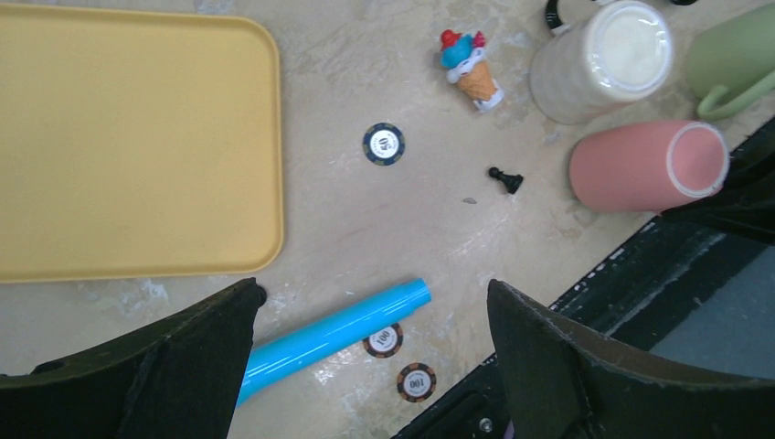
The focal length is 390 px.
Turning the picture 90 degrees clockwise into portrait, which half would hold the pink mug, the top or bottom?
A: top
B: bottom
B: bottom

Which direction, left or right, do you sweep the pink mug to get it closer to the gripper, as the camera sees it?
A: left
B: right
A: left

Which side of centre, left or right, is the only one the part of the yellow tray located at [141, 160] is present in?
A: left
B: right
A: left

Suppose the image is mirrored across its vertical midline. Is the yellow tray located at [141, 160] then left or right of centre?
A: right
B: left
A: right

